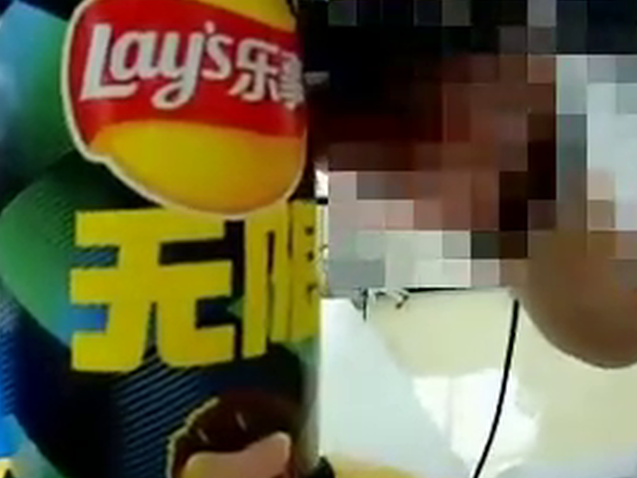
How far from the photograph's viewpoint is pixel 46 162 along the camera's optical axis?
6.0cm

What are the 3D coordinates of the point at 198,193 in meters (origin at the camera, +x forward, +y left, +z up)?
(0.065, 0.016, 0.006)

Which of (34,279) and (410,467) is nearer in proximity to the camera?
(34,279)

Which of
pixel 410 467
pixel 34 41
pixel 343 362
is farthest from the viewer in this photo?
pixel 343 362

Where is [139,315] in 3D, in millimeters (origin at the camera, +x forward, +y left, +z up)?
(63, 24, -10)

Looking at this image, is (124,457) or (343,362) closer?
(124,457)

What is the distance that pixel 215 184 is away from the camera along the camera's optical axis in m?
0.067

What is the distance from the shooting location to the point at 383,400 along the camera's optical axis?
35.9 cm

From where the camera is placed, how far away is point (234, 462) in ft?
0.231

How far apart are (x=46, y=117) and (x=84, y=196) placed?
13 mm

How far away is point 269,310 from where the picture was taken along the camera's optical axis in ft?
0.244

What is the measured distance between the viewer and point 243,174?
0.228 feet

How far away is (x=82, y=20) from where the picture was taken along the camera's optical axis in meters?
0.059

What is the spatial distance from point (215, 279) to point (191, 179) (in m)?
0.014

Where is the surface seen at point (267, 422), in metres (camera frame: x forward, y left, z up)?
(0.074, 0.007, -0.028)

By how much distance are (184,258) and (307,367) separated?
0.100 feet

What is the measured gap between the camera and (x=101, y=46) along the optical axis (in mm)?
59

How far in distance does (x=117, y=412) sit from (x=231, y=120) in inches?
1.74

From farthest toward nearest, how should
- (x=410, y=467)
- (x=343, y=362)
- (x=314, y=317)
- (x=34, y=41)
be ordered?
(x=343, y=362)
(x=410, y=467)
(x=314, y=317)
(x=34, y=41)

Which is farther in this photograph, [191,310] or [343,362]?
[343,362]

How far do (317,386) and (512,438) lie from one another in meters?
1.564

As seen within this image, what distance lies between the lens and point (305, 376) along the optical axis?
0.082m
